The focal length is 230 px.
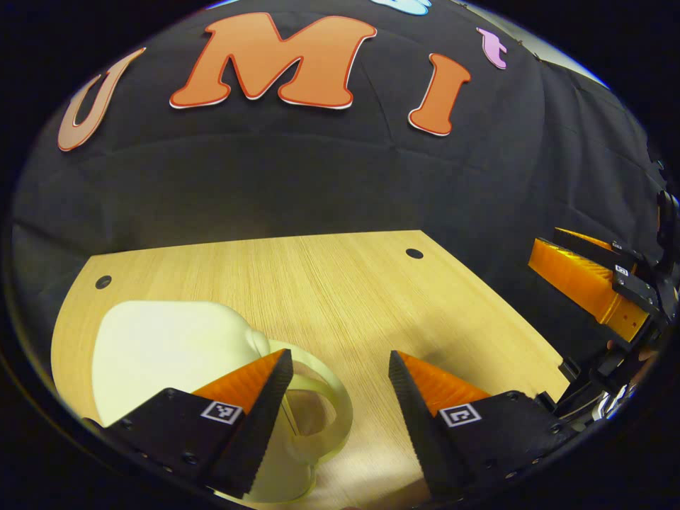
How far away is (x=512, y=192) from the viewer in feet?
2.105

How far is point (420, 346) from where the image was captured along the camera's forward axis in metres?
0.380

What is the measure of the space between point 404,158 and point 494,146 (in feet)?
1.137

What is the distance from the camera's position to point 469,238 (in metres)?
0.808

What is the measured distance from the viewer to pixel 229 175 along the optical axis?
436 millimetres

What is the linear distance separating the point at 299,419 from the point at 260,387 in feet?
0.723

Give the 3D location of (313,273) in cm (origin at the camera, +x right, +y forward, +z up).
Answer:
(-6.4, 53.2, -4.9)

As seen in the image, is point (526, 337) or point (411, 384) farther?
point (526, 337)

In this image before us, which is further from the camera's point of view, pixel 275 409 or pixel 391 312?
pixel 391 312

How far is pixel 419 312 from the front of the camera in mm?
456

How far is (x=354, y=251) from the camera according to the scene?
628mm

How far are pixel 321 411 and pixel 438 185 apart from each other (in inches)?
27.67

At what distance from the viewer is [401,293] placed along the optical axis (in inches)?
19.88

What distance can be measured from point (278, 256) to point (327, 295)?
0.625ft

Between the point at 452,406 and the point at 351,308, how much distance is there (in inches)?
15.21

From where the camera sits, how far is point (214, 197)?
459 millimetres

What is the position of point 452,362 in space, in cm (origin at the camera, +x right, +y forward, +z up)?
(21.4, 34.5, -23.3)

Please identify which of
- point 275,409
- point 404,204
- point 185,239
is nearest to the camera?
point 275,409

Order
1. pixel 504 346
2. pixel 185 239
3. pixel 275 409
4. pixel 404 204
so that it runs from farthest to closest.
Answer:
pixel 404 204 > pixel 185 239 > pixel 504 346 > pixel 275 409

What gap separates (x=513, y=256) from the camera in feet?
2.438

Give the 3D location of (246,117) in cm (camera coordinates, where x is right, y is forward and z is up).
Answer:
(-19.4, 35.0, 32.0)

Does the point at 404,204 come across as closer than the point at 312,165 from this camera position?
No

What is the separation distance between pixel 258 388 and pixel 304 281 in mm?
422
